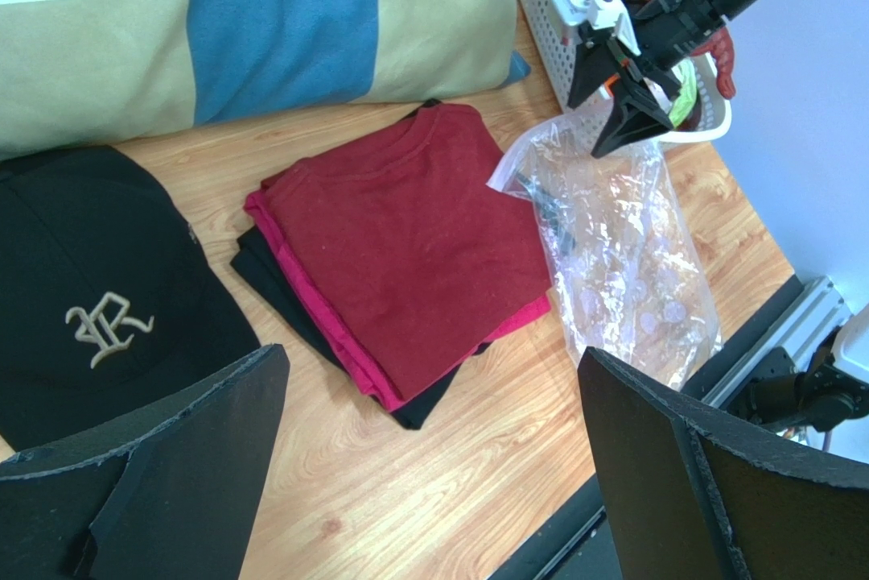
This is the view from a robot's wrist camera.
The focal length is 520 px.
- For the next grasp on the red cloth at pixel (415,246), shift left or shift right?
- left
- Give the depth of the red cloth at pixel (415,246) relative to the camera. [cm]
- 47.3 cm
